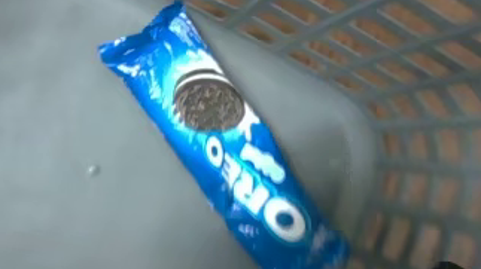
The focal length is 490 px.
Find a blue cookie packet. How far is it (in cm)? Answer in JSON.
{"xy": [161, 58], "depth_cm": 28.4}
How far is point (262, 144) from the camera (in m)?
0.308
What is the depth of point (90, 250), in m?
0.292
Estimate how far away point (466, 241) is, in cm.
25.9
